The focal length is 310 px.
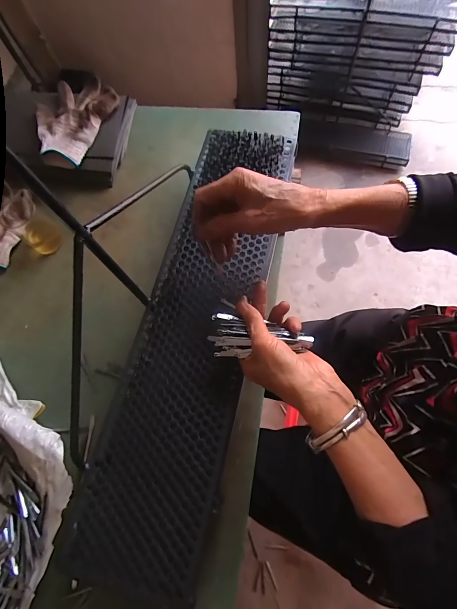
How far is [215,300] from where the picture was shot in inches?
15.73

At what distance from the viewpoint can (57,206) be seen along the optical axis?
239 mm

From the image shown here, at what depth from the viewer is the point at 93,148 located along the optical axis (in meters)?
0.56

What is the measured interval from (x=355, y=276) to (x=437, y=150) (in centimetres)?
72.9

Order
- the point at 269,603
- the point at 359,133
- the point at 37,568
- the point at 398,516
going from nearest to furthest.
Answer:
the point at 398,516 < the point at 37,568 < the point at 269,603 < the point at 359,133

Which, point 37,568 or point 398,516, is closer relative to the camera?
point 398,516

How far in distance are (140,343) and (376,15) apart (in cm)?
126.8

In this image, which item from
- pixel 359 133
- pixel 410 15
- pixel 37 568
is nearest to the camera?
pixel 37 568

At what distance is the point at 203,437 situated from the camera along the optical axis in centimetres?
43.2

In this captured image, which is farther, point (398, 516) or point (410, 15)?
point (410, 15)

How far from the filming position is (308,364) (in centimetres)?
29.1

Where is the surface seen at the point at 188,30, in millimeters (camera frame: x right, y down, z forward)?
(-164, -1139, 1274)

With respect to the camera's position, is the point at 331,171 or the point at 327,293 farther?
the point at 331,171

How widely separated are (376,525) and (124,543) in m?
0.32

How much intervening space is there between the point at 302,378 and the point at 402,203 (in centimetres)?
21.8

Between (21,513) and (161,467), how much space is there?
172mm

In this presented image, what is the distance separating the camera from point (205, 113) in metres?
0.61

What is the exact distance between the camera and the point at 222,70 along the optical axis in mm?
1485

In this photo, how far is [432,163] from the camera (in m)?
1.33

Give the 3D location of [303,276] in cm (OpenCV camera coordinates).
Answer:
(27.3, -10.1, 111.0)

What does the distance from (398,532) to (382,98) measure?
4.892ft

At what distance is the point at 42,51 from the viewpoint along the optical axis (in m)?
1.27

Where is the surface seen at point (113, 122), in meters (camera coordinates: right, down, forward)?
(-0.219, -0.347, 0.584)
